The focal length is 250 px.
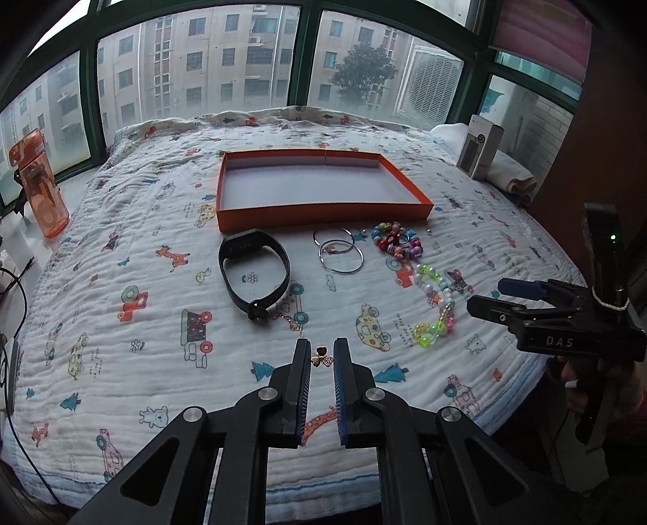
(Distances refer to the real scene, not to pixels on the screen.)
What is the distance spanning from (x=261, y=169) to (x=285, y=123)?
272mm

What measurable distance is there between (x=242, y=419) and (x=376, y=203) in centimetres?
30.1

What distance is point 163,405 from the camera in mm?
143

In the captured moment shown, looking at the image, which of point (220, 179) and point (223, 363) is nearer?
point (223, 363)

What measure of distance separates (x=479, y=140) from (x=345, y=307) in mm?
620

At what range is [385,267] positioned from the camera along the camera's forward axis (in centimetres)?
27.7

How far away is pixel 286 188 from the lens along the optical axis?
0.360 meters

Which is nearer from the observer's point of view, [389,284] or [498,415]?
[498,415]

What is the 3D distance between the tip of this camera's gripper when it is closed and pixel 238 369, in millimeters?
88

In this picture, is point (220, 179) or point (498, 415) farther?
point (220, 179)

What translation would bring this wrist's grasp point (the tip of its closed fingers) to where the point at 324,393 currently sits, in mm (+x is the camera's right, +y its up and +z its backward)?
(1, -50, -43)

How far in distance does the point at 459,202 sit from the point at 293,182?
13.11 inches

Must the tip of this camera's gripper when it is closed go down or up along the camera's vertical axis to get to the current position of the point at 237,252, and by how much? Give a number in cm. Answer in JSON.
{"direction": "up", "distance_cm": 6.5}

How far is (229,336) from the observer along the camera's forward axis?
0.195 metres

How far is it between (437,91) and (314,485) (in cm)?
108.7

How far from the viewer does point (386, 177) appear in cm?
44.2

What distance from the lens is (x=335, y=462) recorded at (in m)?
0.138

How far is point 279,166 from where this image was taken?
40.7 cm

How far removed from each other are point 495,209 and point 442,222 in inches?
9.24

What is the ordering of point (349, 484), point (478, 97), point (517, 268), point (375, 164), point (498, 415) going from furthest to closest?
1. point (478, 97)
2. point (375, 164)
3. point (517, 268)
4. point (498, 415)
5. point (349, 484)

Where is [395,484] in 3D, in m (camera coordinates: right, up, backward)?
(0.016, -0.045, -0.040)

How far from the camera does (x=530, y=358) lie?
0.669 ft

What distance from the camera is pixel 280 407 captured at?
0.234 feet

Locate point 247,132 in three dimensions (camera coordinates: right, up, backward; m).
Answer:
(-0.192, 0.371, -0.519)

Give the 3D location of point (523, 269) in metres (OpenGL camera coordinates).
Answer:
(0.342, 0.020, -0.328)

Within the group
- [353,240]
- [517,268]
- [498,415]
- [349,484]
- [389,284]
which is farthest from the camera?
[517,268]

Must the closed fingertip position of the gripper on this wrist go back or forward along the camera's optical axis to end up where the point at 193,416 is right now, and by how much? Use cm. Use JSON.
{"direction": "back", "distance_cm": 7.2}
